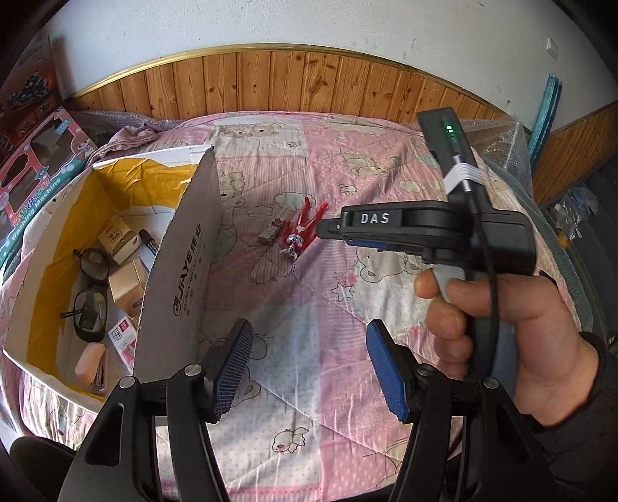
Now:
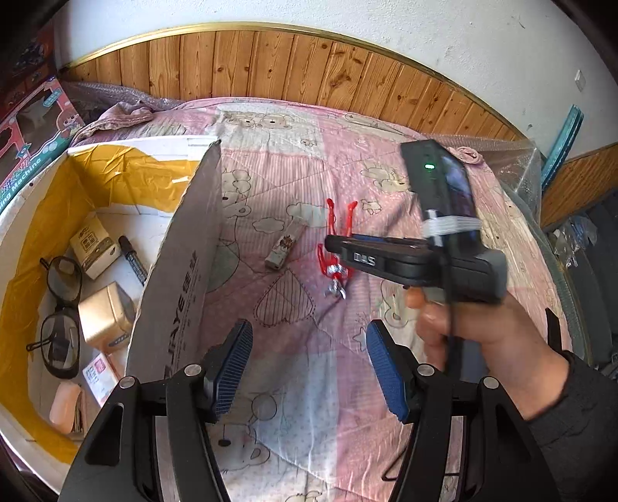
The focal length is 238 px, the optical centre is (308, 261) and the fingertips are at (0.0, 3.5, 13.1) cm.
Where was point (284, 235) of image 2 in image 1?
[275, 218]
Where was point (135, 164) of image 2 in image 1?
[150, 172]
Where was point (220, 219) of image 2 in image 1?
[220, 210]
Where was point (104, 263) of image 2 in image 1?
[129, 250]
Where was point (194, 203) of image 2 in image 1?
[194, 197]
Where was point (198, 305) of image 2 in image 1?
[203, 273]
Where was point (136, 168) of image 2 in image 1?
[151, 174]
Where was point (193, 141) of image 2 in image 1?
[194, 150]
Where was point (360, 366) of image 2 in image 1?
[338, 313]
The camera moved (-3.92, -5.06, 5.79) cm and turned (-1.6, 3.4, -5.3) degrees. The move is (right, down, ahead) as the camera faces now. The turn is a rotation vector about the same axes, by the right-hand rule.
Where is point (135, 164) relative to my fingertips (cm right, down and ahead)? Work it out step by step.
Same point in image 1: (150, 172)
Lens distortion: too large to triangulate
Estimated depth ~ 19.4 cm
Right of the camera ~ -19.2 cm
Down from the camera ~ -10.7 cm
From the fingertips = (right, down, depth) - fingertips = (-19.2, -10.7, 19.4) - (0.0, 3.5, 13.1) = (-19.2, -14.2, 6.3) cm
Would the fingertips close on that exact spot? no
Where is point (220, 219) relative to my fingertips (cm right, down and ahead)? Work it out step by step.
Same point in image 1: (220, 210)
Lens distortion: too large to triangulate
Estimated depth ~ 25.6 cm
Right of the camera ~ -10.2 cm
Down from the camera ~ -4.8 cm
From the fingertips = (right, down, depth) - fingertips = (-10.2, -4.8, 25.6) - (0.0, 3.5, 13.1) = (-10.2, -8.3, 12.5) cm
Would the fingertips close on that exact spot? no
